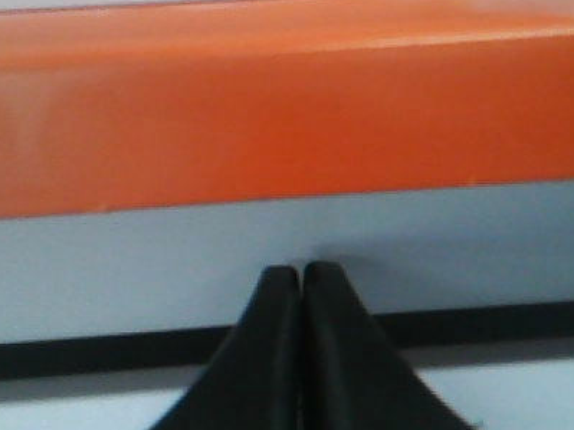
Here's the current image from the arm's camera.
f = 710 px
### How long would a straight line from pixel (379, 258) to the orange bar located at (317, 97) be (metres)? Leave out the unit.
0.044

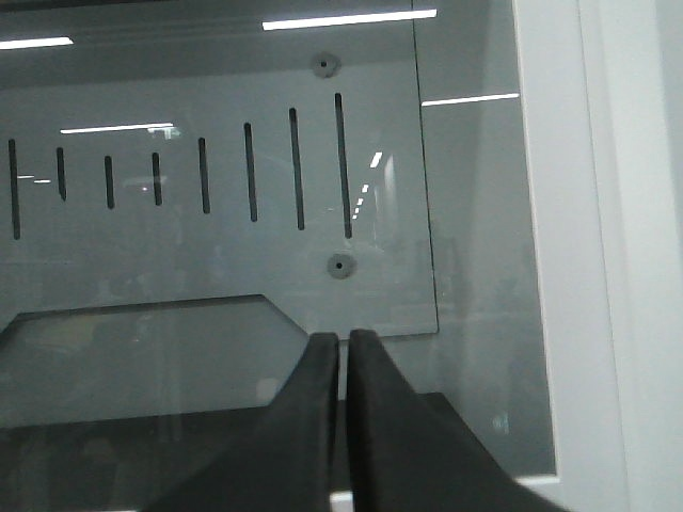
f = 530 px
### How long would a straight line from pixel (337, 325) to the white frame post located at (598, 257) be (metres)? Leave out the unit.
0.823

